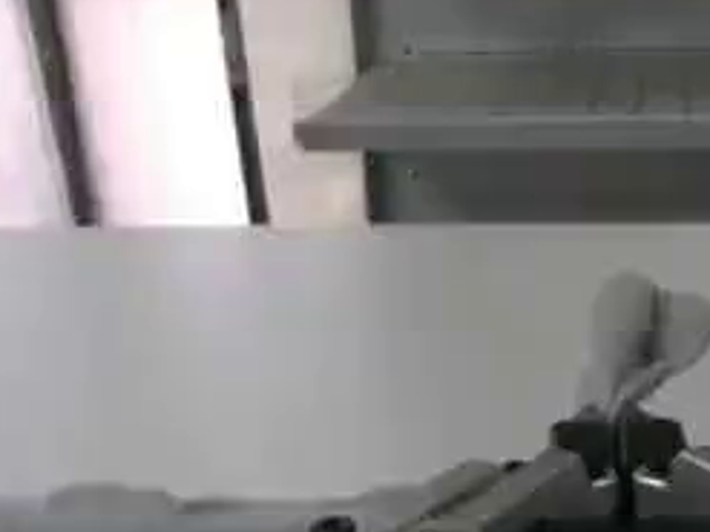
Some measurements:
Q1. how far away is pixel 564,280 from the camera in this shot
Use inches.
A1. Approximately 20.4 in.

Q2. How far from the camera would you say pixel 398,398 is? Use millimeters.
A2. It's about 424 mm away.

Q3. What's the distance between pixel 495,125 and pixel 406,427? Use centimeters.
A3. My estimate is 76.5 cm.

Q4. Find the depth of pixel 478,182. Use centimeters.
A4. Close to 153.2 cm.

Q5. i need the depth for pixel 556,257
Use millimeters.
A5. I'd say 551 mm.

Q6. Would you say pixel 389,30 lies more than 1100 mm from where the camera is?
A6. Yes.

